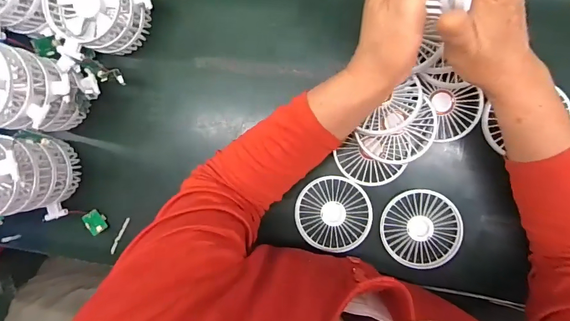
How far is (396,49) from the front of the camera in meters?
0.265

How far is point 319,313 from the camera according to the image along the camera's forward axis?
27.2 centimetres

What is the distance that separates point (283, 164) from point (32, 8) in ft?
1.096

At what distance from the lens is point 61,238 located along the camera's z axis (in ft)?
1.624

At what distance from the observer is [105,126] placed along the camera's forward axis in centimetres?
49.3

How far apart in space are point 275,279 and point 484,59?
9.25 inches

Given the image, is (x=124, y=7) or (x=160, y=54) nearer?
(x=124, y=7)

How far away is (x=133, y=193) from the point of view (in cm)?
48.4

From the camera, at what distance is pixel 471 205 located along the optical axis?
41.9 cm

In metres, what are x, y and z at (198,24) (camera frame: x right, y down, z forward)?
(-0.109, -0.171, 0.461)

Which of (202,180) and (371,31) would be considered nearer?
(371,31)

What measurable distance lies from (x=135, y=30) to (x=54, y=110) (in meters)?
0.134

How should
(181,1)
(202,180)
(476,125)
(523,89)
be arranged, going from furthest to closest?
1. (181,1)
2. (476,125)
3. (202,180)
4. (523,89)

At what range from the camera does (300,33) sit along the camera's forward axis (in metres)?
0.440

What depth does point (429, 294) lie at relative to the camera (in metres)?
0.362

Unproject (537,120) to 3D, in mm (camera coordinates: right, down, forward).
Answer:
(208, -33, 298)

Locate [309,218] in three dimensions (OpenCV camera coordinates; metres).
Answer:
(0.029, 0.071, 0.447)

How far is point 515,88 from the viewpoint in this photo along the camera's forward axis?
0.948 feet

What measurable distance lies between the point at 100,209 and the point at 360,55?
1.302 ft

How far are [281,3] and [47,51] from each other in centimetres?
28.2

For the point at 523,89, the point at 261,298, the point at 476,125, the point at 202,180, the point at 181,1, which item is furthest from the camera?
the point at 181,1

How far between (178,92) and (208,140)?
74 mm

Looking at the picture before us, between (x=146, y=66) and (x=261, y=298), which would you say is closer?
(x=261, y=298)
